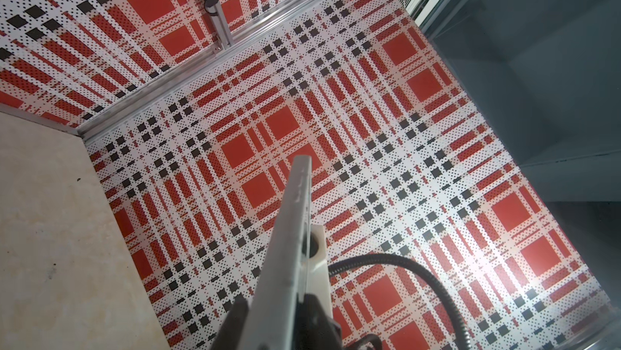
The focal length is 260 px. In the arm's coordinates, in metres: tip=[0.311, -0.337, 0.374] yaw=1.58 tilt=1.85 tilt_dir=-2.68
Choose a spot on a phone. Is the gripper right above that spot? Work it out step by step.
Phone: pixel (293, 216)
Spot straight below the gripper: below the picture
Error right in the picture ≈ -0.022 m
Error up in the picture ≈ 0.010 m
Picture right, in the arm's axes = (cos(yaw), sin(yaw)) = (cos(1.58), sin(1.58)) = (-0.009, 1.000)
Picture up, in the arm's axes = (-sin(yaw), cos(yaw)) = (-1.000, -0.009)
Move = error right · picture right + error up · picture up = -0.022 · (-0.009, 1.000) + 0.010 · (-1.000, -0.009) = (-0.010, -0.022) m
Target = tip + move = (0.311, -0.337) + (-0.010, -0.022) = (0.301, -0.359) m
Distance to move = √((-0.010)² + (-0.022)²) = 0.024 m
Lined up (within 0.02 m)? 0.024 ≥ 0.02, so no
